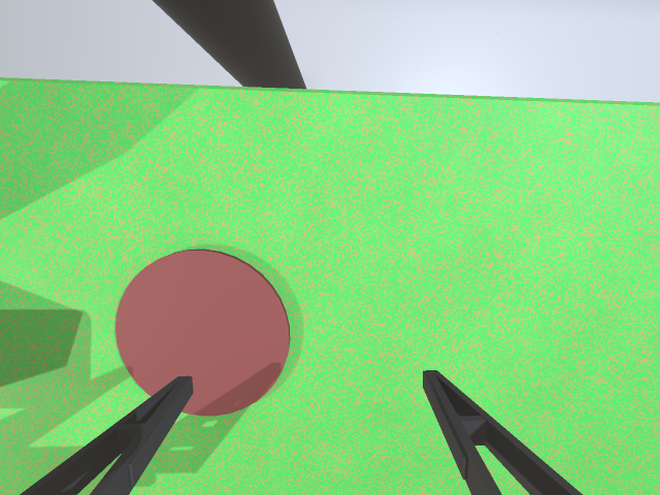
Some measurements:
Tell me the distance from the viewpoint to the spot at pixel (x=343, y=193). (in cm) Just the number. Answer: 20.5
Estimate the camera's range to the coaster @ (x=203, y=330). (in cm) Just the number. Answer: 21.6
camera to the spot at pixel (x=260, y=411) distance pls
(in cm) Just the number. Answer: 22.8
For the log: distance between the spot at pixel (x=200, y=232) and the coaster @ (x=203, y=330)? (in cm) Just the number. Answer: 5.4
